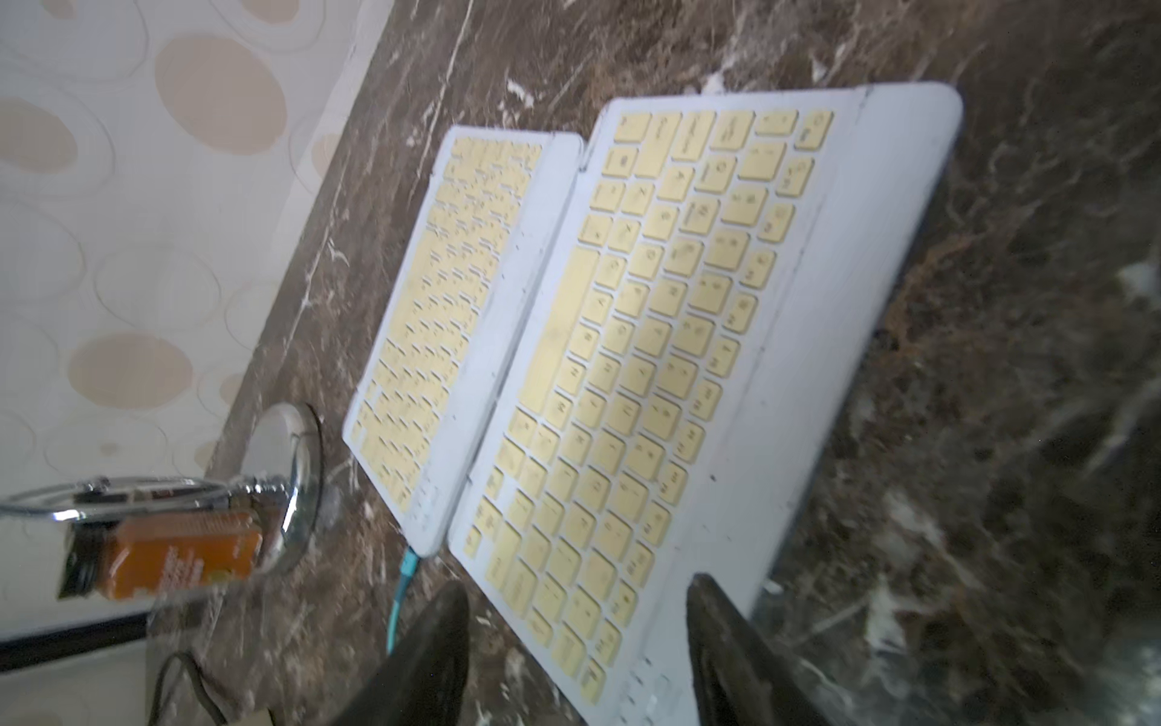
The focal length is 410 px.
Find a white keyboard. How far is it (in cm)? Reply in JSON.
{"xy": [744, 213], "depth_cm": 16.0}
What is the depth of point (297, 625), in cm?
33.3
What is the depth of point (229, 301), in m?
0.53
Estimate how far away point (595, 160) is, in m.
0.21
